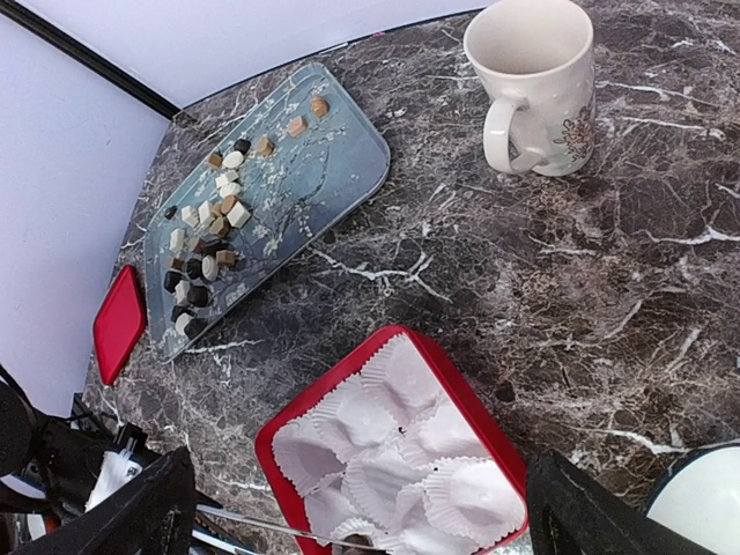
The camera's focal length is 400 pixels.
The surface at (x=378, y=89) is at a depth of 0.475 m.
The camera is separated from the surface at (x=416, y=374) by 0.324 m.
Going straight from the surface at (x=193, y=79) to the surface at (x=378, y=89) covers 0.516 m.
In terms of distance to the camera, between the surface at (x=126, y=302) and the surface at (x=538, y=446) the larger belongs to the surface at (x=126, y=302).
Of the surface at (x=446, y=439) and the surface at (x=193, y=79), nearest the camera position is the surface at (x=446, y=439).
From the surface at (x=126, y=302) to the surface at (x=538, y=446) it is 0.705 m.
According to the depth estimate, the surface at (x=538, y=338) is 0.289 m from the camera.
